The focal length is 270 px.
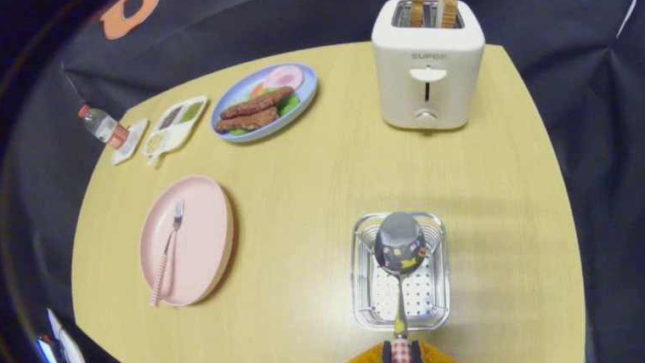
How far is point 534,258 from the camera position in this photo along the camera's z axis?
0.757ft

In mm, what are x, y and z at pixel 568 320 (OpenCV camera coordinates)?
(265, 174, 171)

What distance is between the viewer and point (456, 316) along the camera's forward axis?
227 mm

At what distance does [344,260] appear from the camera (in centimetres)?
30.5

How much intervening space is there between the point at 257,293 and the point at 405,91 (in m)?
0.339

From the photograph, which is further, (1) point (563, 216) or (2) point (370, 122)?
(2) point (370, 122)

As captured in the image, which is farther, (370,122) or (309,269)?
(370,122)

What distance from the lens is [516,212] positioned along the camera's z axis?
269mm

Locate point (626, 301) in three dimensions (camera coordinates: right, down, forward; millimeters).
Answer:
(734, 318, 282)

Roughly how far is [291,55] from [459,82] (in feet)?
1.495

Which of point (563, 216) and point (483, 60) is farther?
point (483, 60)

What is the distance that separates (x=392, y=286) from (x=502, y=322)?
13.4cm

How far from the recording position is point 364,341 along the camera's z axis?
0.804 ft

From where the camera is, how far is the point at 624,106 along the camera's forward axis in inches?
13.15

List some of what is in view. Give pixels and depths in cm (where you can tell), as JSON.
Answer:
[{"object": "fork", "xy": [163, 263]}, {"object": "divided sauce tray", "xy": [174, 124]}, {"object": "pink plate", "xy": [205, 239], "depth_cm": 38.0}, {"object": "spoon", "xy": [399, 251]}, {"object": "wire cutlery holder", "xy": [434, 314]}, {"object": "white toaster", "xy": [427, 75], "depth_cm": 26.5}]

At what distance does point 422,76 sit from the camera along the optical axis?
0.876 feet

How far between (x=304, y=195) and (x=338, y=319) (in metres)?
0.188

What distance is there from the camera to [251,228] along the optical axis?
372 millimetres
